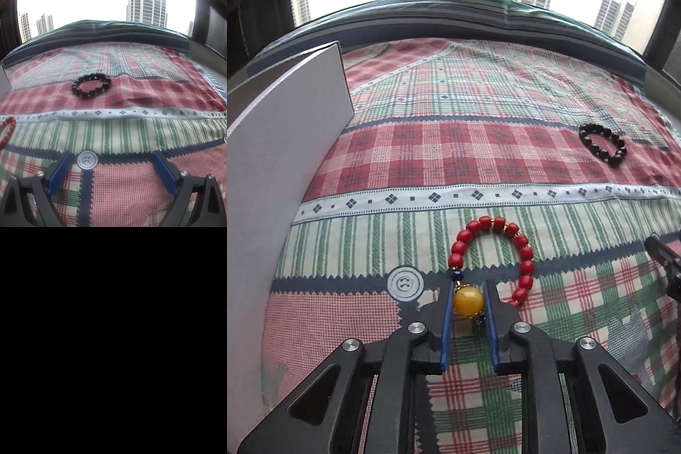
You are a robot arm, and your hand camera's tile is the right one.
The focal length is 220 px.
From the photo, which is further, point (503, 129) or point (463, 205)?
point (503, 129)

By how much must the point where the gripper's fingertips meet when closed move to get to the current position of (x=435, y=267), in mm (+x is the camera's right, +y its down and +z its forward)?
(-20, -11, 9)

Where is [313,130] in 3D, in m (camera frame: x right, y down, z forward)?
(-0.129, -0.088, 0.150)

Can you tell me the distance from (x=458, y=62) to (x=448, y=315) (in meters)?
0.383

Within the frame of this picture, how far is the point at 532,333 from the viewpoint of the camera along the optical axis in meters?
0.069

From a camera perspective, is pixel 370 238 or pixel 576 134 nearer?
pixel 370 238

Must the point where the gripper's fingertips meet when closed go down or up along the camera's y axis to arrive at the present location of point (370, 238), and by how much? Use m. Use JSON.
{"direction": "up", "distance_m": 0.029}

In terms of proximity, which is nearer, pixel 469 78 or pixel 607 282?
pixel 607 282

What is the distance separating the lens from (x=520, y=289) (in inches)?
5.11

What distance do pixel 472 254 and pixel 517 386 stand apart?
0.309 ft

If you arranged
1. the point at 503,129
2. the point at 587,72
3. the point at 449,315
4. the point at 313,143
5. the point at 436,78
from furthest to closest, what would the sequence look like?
the point at 587,72 > the point at 436,78 > the point at 503,129 > the point at 313,143 > the point at 449,315

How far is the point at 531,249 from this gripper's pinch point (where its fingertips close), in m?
0.052

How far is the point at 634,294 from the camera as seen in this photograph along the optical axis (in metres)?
0.126

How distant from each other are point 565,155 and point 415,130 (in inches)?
6.13

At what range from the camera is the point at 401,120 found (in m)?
0.205

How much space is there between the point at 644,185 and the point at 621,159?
0.045 meters

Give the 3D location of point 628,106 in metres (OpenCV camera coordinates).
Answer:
(0.371, -0.266, 0.298)

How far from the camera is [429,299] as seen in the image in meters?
0.128

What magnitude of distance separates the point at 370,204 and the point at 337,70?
0.495ft

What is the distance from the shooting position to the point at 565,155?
19.4 centimetres

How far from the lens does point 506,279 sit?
13.6 cm

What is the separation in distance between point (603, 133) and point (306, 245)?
355mm

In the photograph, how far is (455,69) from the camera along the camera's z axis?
27.8cm

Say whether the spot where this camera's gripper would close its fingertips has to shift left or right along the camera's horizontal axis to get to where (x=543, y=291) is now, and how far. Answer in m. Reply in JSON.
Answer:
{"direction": "right", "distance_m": 0.053}

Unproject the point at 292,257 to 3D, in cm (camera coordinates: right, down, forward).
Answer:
(-12.7, 2.3, 13.3)

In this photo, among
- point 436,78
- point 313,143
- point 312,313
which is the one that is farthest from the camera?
point 436,78

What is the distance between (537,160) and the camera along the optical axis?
0.188 m
